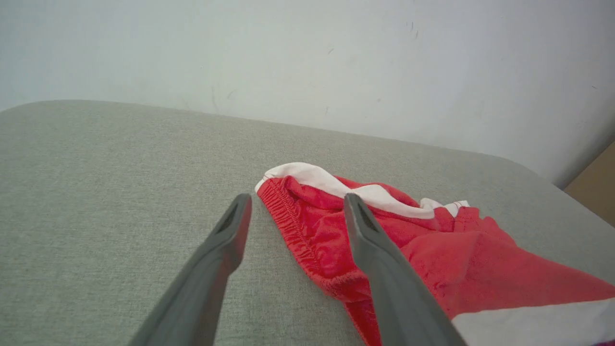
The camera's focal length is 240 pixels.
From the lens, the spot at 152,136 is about 11.6 in away.
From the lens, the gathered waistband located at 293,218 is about 7.8 in away.
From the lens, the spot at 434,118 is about 25.0 in away.
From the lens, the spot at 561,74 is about 23.4 in away.
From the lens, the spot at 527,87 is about 23.9 in away.
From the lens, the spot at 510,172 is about 18.4 in away.
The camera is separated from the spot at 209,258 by 2.8 in.
